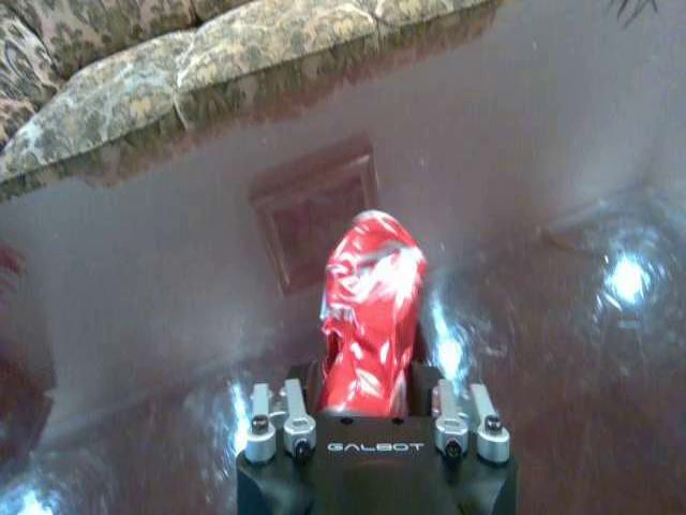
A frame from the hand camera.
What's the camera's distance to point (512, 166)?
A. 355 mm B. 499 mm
A.
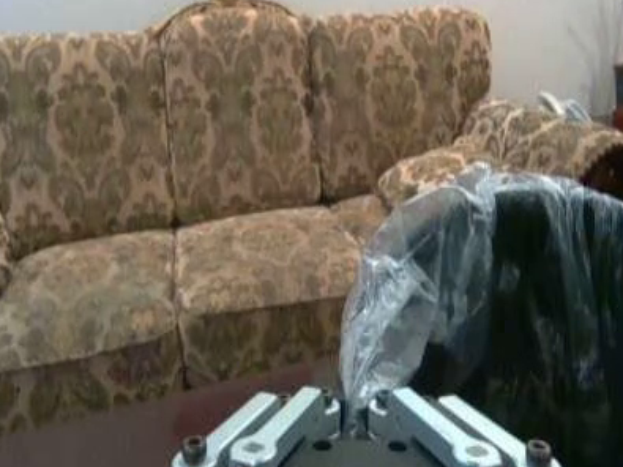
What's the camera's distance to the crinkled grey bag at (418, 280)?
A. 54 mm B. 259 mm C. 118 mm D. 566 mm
B.
